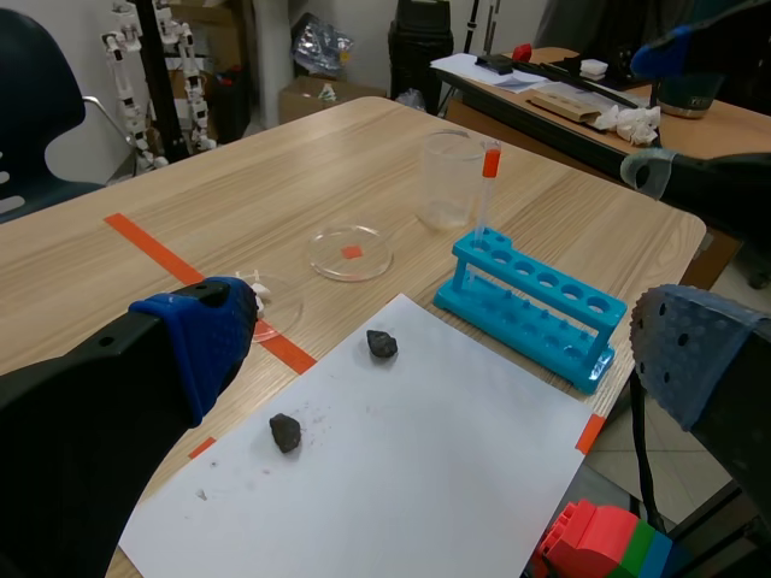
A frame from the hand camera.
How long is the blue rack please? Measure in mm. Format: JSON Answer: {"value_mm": 159}
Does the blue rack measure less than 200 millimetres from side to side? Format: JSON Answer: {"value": true}
